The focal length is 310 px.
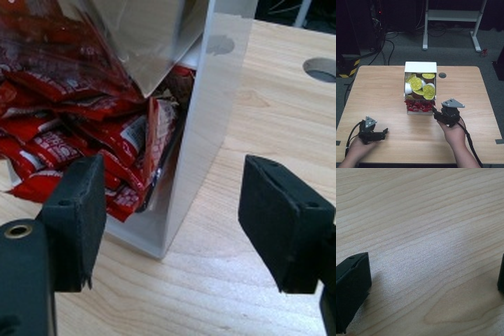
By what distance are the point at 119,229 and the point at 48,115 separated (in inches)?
4.09

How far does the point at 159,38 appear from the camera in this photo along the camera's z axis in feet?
0.345

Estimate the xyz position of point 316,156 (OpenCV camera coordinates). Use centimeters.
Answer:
(12.7, -1.0, 26.8)

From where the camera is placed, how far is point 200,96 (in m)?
0.138

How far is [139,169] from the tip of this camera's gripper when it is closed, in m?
0.028

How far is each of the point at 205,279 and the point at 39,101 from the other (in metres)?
0.146

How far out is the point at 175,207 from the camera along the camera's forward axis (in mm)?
183

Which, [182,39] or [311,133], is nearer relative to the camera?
[182,39]

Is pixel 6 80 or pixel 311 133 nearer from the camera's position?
pixel 6 80

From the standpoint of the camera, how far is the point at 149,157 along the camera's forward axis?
11.4cm

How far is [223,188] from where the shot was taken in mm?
244

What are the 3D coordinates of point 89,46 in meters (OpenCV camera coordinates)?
(-0.027, -0.041, 0.102)

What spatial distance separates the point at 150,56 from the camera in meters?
0.102

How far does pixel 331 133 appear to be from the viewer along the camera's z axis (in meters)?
0.286

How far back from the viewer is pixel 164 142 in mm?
122

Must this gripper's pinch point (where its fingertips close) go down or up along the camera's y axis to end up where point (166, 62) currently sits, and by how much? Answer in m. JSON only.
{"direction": "up", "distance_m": 0.046}

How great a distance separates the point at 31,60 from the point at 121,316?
0.150 m

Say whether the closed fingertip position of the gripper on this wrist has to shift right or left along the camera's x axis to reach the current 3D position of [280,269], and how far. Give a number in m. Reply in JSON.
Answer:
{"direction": "right", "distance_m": 0.029}

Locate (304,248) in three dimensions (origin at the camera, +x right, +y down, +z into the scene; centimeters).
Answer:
(3.4, 2.0, 7.9)

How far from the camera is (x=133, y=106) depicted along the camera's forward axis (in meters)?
0.140

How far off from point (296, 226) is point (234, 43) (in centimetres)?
12.1

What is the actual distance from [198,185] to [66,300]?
120 mm

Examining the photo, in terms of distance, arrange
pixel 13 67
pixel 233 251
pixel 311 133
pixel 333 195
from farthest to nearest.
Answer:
pixel 311 133
pixel 333 195
pixel 233 251
pixel 13 67

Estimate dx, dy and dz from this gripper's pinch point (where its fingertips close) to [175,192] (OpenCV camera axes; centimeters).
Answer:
(0.3, 0.7, 5.5)

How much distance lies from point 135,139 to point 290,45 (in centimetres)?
32.5

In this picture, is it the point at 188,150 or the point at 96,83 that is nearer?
the point at 96,83

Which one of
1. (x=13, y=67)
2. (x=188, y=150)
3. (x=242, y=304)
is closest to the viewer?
(x=13, y=67)
